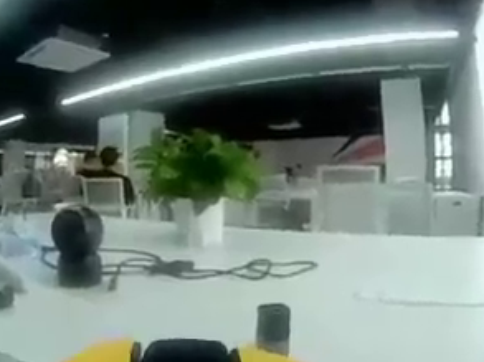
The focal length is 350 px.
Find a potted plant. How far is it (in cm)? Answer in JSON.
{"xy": [195, 169], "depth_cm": 87.2}
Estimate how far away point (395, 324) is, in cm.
36.0
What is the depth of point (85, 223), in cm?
55.9
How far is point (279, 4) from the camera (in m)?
2.974
